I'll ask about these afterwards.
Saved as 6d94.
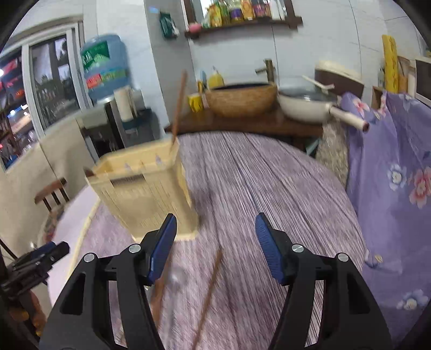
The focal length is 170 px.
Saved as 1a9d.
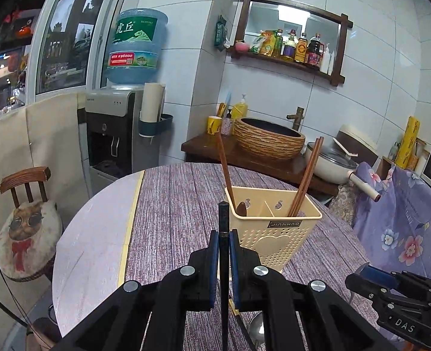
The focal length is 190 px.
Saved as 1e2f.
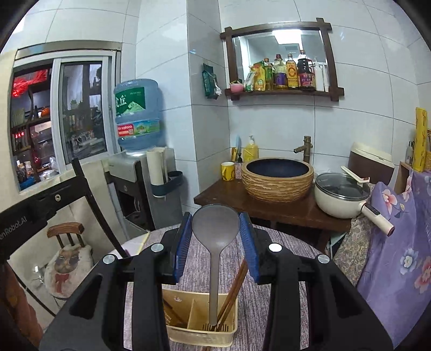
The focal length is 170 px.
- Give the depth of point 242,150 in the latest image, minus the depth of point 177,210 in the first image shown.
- 0.892 m
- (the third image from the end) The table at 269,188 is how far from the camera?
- 0.343 m
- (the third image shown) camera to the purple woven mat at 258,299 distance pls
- 0.308 m
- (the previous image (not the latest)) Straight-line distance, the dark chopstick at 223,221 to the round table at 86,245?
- 0.333 m
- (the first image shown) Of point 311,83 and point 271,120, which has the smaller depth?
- point 271,120
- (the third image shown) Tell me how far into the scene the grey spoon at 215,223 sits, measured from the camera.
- 0.115 m
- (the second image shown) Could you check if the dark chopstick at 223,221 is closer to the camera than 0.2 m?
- yep
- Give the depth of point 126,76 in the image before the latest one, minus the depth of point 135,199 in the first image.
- 0.461 m
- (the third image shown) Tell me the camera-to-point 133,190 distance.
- 0.789 m
